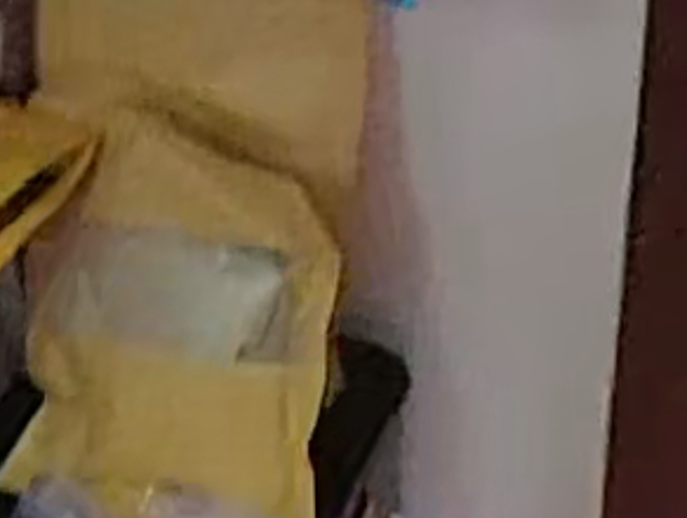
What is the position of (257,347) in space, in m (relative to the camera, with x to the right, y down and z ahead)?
(-0.045, 0.046, 0.823)

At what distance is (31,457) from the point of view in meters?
0.84

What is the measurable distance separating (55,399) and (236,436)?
0.326 ft

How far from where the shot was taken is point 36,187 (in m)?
0.79

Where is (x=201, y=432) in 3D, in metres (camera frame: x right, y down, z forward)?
(-0.076, 0.092, 0.830)

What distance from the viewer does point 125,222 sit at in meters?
0.82

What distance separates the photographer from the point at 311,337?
81.2 cm

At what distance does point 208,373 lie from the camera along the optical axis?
82.5cm

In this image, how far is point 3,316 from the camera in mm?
875

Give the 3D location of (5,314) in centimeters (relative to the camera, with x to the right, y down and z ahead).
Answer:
(-19.1, 3.1, 87.5)

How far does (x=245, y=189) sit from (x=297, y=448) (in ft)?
0.45

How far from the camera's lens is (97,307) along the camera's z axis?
0.82 metres

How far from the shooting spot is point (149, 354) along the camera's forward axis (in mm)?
825

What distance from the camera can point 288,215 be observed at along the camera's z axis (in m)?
0.81
